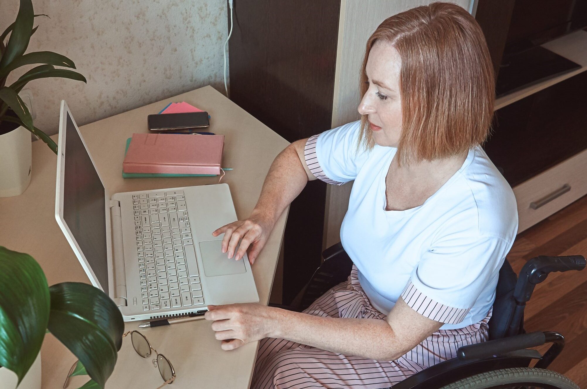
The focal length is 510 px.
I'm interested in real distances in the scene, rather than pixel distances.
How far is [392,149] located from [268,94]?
1.98 ft

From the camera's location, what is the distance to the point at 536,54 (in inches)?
73.6

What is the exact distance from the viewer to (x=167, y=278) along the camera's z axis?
1055 millimetres

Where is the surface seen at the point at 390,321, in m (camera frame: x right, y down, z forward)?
(0.20, 0.26, 1.05)

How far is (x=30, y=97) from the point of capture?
55.0 inches

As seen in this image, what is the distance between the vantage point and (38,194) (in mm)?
1265

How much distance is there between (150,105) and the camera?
163 centimetres

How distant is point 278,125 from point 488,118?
81cm

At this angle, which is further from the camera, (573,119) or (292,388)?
(573,119)

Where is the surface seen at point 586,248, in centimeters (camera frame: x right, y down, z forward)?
(128, 24, 224)

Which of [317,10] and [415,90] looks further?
[317,10]

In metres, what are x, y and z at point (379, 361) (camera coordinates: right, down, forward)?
(0.20, 0.38, 1.16)

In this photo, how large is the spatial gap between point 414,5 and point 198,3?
0.67m

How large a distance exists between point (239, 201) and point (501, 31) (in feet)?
3.40

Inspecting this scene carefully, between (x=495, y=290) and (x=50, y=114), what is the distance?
4.25ft

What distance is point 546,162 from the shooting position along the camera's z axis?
7.19 ft

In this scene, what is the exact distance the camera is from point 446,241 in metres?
1.03

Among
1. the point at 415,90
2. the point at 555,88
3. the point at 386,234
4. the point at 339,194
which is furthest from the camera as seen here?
the point at 555,88

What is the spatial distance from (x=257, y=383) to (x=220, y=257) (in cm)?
30

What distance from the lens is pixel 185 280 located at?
105 centimetres

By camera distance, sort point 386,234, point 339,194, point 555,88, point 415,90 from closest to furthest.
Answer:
point 415,90, point 386,234, point 339,194, point 555,88

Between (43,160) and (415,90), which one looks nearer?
(415,90)

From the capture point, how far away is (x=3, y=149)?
118cm
